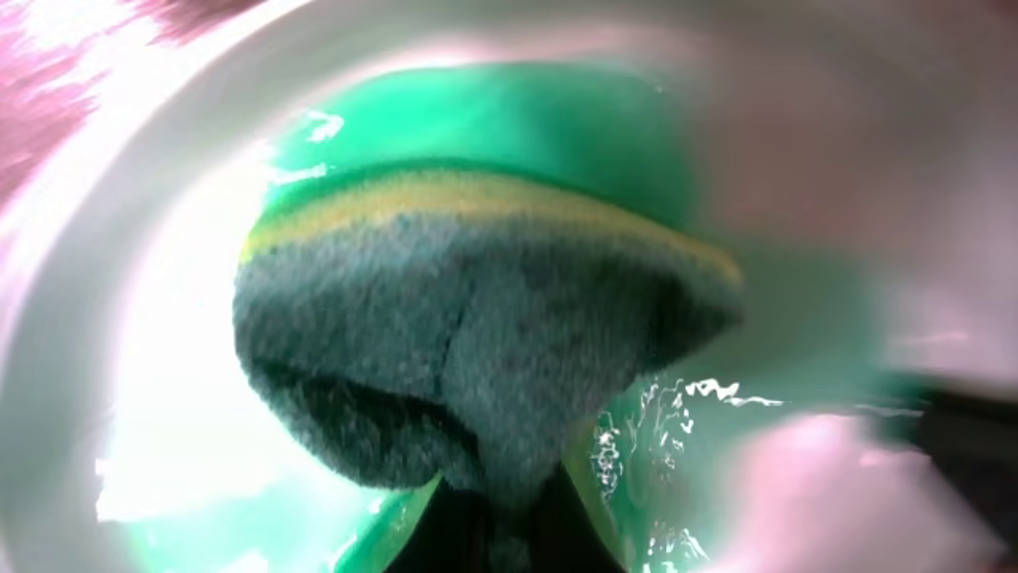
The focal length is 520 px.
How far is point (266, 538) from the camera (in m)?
0.10
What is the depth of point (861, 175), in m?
0.10
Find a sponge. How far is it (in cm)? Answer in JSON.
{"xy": [474, 279], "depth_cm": 8.5}
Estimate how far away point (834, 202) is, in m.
0.10
